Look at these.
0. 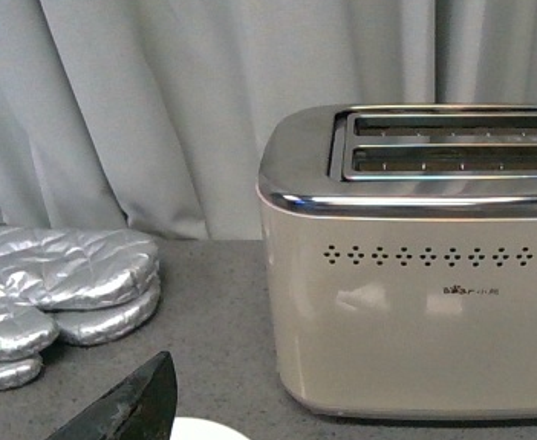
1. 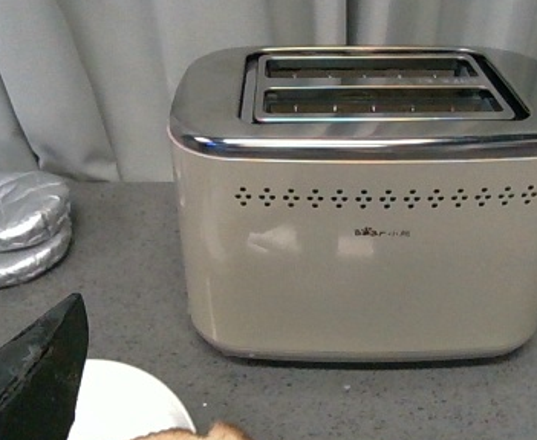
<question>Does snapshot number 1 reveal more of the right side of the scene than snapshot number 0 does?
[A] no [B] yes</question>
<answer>B</answer>
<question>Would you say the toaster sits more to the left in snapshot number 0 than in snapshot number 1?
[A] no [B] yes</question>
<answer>A</answer>
